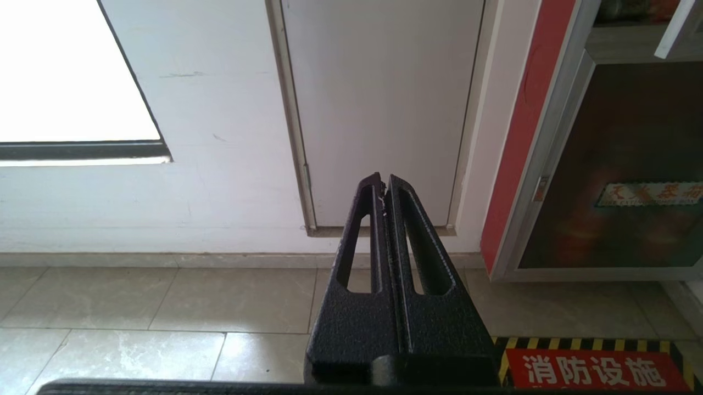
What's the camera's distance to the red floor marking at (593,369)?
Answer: approximately 1084 mm
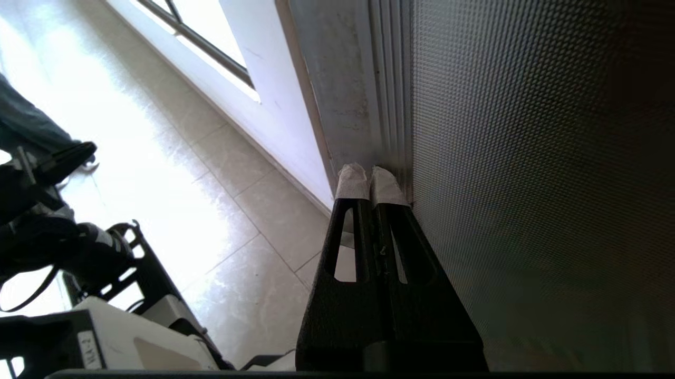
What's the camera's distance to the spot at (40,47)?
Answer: approximately 3666 mm
